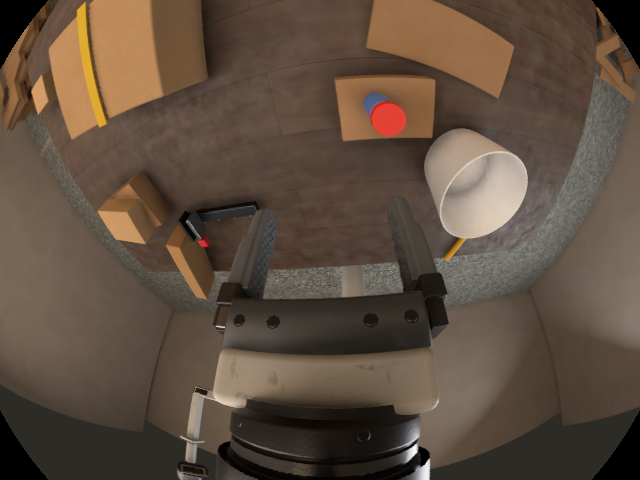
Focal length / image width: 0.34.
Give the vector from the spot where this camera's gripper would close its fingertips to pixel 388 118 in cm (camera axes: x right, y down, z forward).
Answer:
(6.9, -11.7, 7.7)

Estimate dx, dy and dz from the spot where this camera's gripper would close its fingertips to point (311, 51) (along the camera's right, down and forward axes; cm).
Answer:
(-1.9, -26.9, 11.5)

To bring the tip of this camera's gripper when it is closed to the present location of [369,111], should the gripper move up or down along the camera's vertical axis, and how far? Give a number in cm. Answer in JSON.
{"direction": "up", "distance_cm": 13.6}

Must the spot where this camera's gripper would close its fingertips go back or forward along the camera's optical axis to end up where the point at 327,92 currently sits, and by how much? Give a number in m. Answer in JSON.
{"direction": "forward", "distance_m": 0.167}

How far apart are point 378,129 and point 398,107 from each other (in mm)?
35

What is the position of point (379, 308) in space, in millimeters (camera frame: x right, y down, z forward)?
(19, 22, 65)

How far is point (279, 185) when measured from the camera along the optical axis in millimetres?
438

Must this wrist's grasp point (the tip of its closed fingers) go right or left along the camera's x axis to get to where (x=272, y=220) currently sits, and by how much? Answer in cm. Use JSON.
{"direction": "left", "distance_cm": 3.4}

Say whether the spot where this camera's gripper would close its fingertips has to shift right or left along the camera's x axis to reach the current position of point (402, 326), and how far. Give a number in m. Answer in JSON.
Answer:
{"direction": "right", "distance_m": 0.019}

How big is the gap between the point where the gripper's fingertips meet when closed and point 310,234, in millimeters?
416

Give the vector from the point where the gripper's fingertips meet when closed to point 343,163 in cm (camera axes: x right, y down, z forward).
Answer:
(3.8, -12.8, 26.6)

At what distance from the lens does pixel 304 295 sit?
7.956 ft

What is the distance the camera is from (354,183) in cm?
42.7

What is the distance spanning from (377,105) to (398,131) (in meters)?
0.038

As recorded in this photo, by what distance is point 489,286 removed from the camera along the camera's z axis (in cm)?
226.7

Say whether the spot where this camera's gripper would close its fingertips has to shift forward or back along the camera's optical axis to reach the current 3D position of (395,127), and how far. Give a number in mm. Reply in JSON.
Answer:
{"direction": "forward", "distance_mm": 84}

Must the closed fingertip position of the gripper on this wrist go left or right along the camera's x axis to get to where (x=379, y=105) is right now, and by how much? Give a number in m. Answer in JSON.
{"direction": "right", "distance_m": 0.058}

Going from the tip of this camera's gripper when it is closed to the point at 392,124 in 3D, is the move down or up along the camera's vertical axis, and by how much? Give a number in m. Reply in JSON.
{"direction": "up", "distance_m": 0.112}

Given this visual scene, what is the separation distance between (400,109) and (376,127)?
1.38 inches

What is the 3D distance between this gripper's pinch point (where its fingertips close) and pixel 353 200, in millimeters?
344
